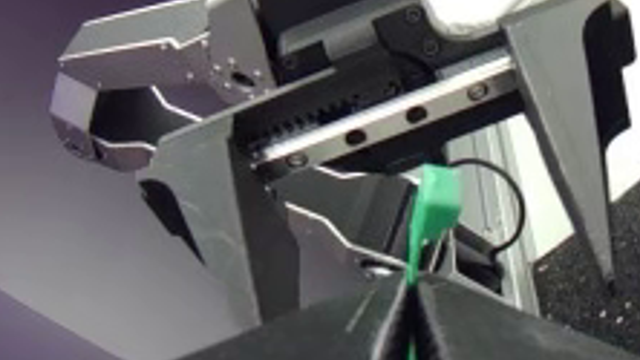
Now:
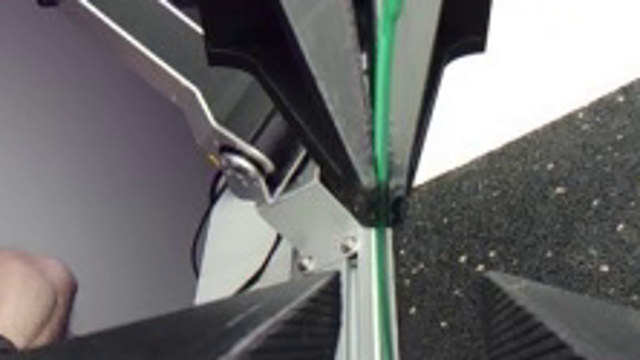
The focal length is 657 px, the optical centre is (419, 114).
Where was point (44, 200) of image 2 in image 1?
[222, 312]
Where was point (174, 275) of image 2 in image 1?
hidden
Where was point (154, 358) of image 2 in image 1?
on the gripper
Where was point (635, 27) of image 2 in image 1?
out of view
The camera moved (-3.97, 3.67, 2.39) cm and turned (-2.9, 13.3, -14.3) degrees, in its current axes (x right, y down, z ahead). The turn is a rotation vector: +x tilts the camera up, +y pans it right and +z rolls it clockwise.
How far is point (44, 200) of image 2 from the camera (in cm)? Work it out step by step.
In image 1: (222, 312)
Lens distortion: too large to triangulate
Depth by eye: about 135.6 cm
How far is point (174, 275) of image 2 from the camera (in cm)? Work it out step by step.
In image 1: hidden, so can't triangulate
Depth by eye: about 166.3 cm
